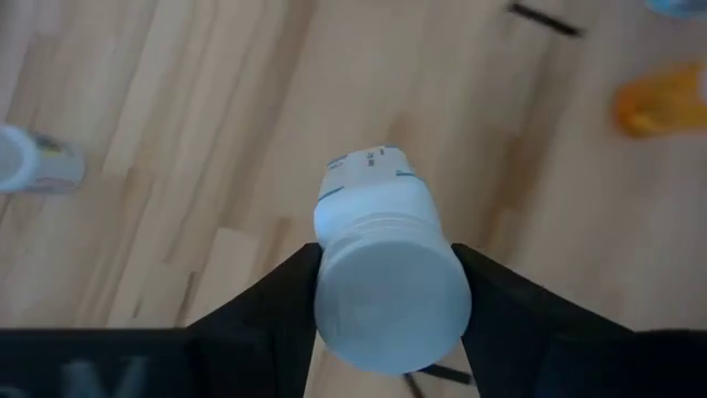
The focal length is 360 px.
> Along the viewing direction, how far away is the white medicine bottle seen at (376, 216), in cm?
9.6 centimeters
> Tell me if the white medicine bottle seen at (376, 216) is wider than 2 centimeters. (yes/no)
yes
